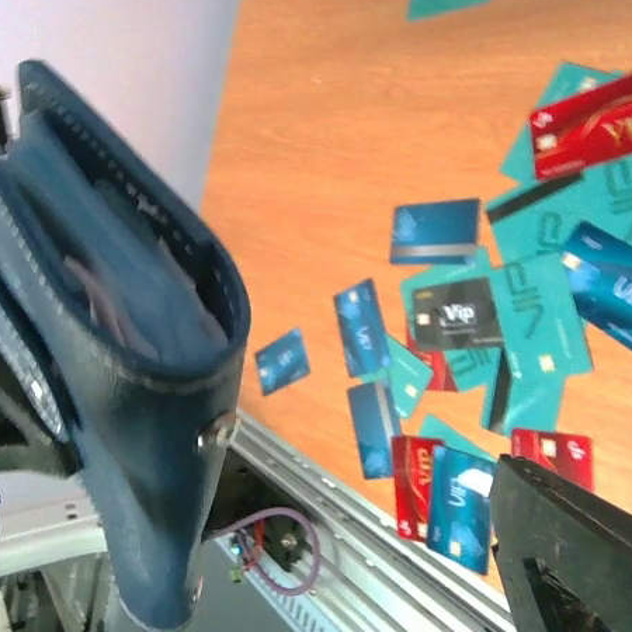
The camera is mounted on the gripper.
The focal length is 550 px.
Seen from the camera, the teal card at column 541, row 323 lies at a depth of 15.3in.
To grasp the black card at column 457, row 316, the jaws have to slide right.
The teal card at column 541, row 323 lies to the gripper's right.
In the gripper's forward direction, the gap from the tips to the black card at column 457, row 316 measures 12.7in.
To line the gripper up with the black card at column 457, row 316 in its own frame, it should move 6.8in to the right and 5.5in down.
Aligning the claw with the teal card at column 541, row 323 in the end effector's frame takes 8.3in to the right and 4.7in down.
